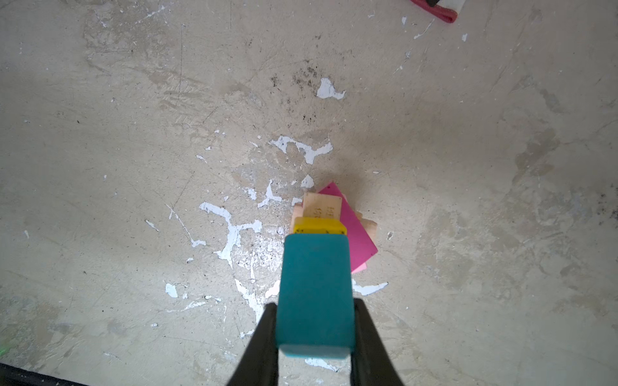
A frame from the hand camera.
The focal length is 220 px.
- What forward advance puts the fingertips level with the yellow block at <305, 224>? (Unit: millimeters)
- about 41 mm
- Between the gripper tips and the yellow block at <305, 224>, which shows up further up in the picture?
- the yellow block at <305, 224>
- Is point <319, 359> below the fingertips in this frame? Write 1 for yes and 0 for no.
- 1
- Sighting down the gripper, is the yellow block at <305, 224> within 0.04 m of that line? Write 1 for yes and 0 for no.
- 1
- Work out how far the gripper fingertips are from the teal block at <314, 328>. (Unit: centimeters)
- about 1.5 cm
